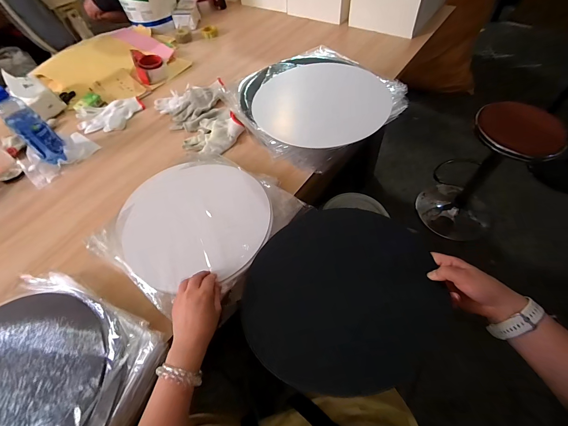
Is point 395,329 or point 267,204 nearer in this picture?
point 267,204

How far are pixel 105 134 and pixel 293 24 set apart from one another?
87.2 centimetres

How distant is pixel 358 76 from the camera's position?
0.637 m

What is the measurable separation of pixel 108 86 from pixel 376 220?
1037 millimetres

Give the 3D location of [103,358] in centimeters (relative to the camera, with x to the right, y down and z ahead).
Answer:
(-27.2, 22.0, 41.4)

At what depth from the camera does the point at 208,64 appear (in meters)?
1.021

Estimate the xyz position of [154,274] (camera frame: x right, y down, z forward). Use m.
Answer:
(-0.243, 0.115, 0.512)

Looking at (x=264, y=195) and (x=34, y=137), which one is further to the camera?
(x=34, y=137)

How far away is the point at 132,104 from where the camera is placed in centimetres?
86.6

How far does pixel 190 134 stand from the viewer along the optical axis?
2.599 feet

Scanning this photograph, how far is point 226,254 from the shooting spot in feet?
1.688

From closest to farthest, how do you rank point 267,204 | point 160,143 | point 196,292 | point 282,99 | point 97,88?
point 196,292
point 267,204
point 282,99
point 160,143
point 97,88

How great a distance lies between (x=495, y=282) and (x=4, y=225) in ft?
3.315

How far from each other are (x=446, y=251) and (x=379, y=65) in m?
0.948

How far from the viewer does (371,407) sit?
1.656ft

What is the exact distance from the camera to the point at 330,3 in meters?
1.099

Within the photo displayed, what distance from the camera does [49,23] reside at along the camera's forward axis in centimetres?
113.2

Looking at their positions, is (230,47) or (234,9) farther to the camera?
(234,9)

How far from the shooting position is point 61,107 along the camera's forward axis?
0.879 meters

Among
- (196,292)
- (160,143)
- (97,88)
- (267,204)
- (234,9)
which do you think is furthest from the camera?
(234,9)

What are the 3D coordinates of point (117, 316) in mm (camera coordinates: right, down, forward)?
(-278, 173, 456)

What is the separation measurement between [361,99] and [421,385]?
1.080 metres

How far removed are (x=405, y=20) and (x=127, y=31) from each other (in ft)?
3.584
